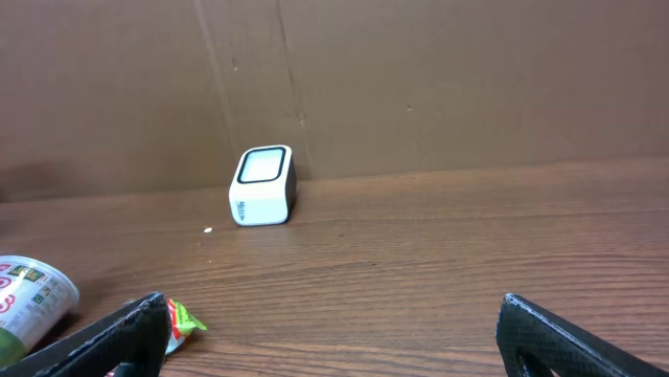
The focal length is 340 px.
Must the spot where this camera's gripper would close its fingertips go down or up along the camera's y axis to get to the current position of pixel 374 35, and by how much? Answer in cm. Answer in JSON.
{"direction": "up", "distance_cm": 27.6}

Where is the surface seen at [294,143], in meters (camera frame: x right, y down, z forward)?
(-0.070, -0.081, 0.640)

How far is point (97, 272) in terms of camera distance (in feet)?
1.561

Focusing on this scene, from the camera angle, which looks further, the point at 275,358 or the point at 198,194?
the point at 198,194

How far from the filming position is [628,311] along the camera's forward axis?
0.970ft

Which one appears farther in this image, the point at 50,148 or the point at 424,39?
the point at 50,148

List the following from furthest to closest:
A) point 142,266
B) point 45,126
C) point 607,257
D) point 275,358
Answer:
1. point 45,126
2. point 142,266
3. point 607,257
4. point 275,358

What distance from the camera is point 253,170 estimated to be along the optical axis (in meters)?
0.541

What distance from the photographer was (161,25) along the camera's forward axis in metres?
0.584

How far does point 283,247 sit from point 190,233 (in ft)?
0.585

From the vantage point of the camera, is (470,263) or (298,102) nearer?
(470,263)

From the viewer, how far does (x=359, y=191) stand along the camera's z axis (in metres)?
0.588

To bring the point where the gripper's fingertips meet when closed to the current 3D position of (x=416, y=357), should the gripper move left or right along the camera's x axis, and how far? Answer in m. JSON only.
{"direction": "right", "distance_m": 0.072}

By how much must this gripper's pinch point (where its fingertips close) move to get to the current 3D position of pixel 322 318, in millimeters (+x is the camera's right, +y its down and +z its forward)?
(-9, 98, 246)

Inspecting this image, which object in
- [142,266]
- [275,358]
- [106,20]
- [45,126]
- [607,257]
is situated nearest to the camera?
[275,358]

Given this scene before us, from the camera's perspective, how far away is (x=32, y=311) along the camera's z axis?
31.3cm

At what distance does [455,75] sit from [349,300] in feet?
1.293

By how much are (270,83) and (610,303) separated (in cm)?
54.8

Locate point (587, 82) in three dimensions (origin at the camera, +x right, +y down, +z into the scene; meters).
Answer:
(0.393, -0.160, 0.515)

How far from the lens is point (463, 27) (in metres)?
0.513

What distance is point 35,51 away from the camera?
0.644 meters

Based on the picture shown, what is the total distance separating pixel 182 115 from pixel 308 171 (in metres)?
0.267

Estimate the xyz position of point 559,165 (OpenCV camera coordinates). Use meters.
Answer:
(0.382, -0.035, 0.562)

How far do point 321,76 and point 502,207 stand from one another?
1.156 ft

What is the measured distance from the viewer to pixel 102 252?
1.727 feet

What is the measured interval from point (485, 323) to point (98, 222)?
2.180ft

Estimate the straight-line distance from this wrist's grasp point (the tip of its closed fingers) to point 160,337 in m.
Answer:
0.046
